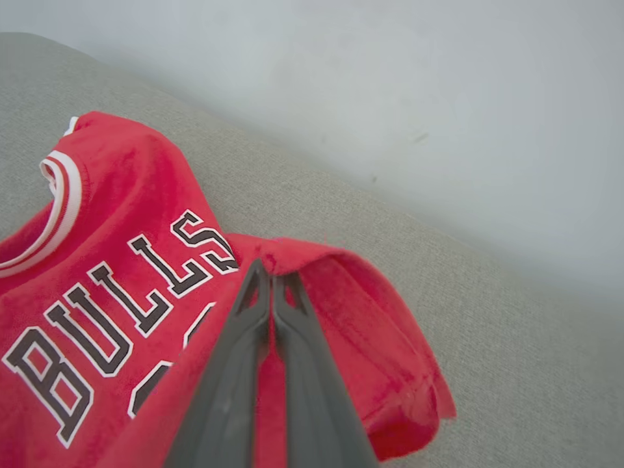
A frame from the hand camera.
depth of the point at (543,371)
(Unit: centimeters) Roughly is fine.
About 24 cm.
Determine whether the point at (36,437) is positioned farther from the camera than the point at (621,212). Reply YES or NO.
NO
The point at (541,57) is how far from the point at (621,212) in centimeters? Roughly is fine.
Just about 18 cm.
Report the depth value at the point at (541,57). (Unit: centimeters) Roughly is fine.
About 29 cm.
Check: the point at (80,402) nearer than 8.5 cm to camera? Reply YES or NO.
NO
